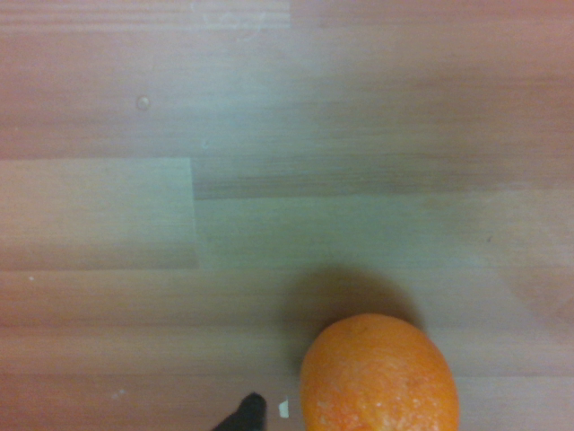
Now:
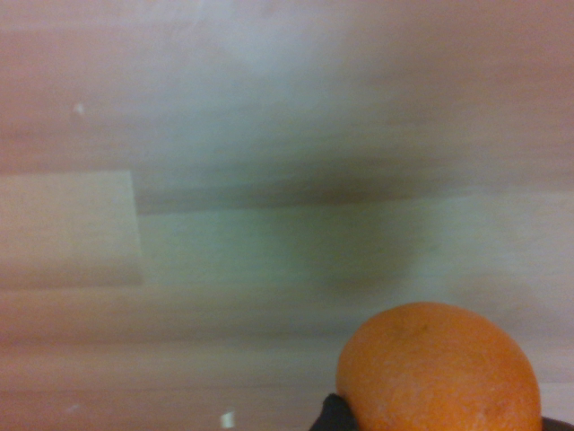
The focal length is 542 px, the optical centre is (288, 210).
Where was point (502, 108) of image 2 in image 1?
[510, 133]
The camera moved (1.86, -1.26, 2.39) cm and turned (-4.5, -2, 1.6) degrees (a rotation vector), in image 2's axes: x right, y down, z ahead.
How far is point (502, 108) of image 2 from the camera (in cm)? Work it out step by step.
Same point in image 1: (510, 133)
Lens distortion: small
With the camera's turn undone = (510, 133) rotated by (4.5, 2, -1.6) degrees = (533, 81)
Parallax in x = 533 − 502 = 31 px
Pixels from centre = 533 − 288 = 245 px
Depth = (focal length × move right − pixels from centre × move ahead) ÷ parallax = (542 × 1.86 − 245 × 2.39) ÷ 31 = (1008.12 − 585.55) ÷ 31 = 422.57 ÷ 31 = 13.6 cm
